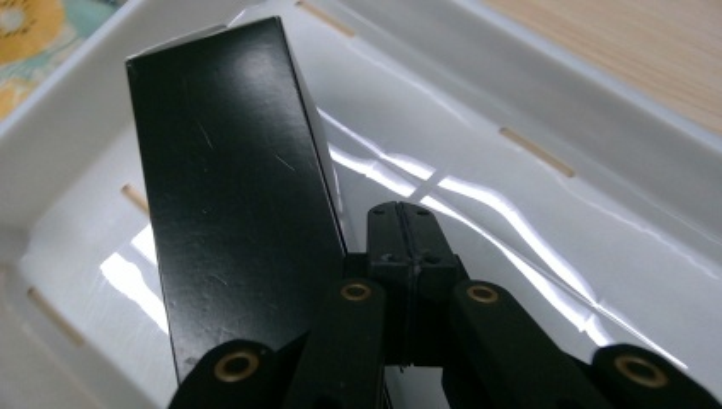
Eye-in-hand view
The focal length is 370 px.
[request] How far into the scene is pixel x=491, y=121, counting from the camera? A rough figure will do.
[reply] Estimated at 16 centimeters.
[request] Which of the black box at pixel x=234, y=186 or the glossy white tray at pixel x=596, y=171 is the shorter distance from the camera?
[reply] The nearer one is the black box.
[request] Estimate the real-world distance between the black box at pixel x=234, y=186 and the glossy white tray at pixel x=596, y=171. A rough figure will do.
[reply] My estimate is 14 centimeters.
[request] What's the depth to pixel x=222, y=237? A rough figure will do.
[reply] Looks like 11 centimeters.
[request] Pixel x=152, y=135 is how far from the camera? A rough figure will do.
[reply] I'd say 11 centimeters.
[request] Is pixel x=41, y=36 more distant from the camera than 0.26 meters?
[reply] no
